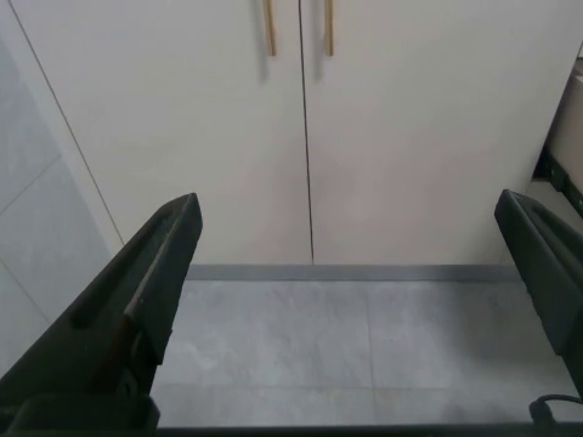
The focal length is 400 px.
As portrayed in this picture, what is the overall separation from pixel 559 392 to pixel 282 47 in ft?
2.787

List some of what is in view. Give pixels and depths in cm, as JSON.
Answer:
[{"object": "cupboard doors", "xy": [299, 109], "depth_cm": 66.8}]

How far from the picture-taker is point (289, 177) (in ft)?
2.486

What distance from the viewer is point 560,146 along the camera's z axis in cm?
66.2

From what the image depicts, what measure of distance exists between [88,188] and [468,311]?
0.866m

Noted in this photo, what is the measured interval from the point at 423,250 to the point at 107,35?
27.47 inches

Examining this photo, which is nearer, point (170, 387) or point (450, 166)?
point (450, 166)

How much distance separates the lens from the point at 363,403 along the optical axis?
785mm

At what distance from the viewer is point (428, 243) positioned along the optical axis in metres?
0.842

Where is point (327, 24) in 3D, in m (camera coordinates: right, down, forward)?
(0.051, -0.269, 0.554)

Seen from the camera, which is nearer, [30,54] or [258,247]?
[30,54]

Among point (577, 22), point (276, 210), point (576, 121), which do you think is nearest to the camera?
point (577, 22)

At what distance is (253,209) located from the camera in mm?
810

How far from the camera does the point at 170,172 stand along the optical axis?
0.762 m

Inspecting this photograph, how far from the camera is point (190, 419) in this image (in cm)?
79.7

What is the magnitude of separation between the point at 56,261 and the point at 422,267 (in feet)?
2.533

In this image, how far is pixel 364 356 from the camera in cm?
86.3

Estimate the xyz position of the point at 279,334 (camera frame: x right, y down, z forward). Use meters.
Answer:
(-0.025, 0.266, 0.917)
